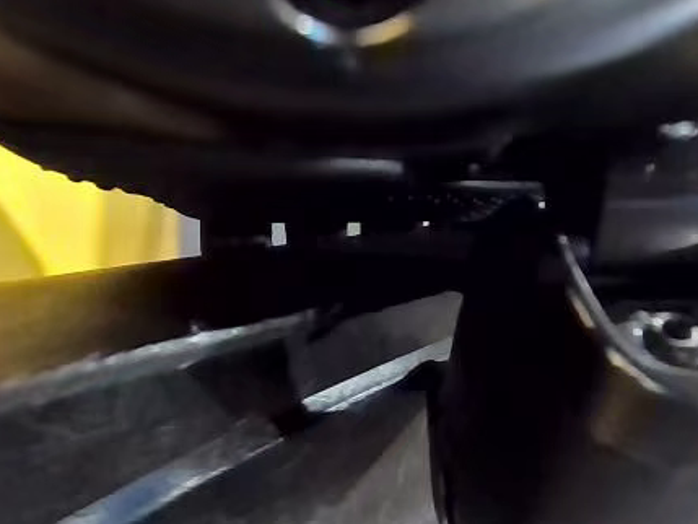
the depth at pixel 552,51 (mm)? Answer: 50 millimetres
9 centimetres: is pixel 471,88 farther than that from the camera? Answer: no
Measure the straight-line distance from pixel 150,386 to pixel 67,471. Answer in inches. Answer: 0.6 inches
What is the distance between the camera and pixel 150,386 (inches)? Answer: 2.7 inches
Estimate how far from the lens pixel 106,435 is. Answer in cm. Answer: 6.6 centimetres
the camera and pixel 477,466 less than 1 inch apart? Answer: no
